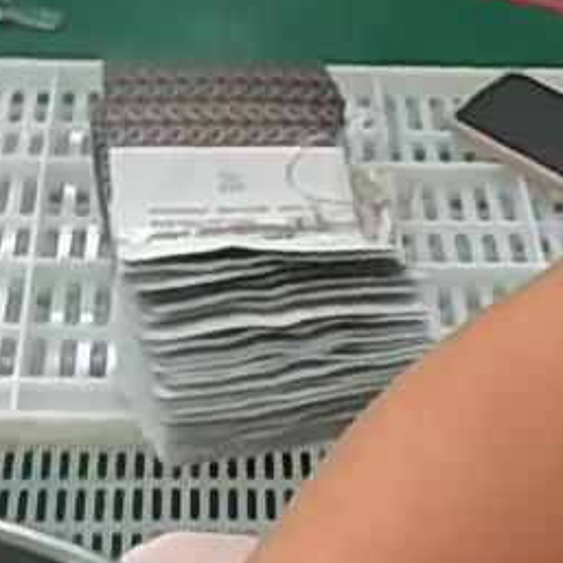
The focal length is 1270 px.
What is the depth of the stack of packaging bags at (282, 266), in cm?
69.2
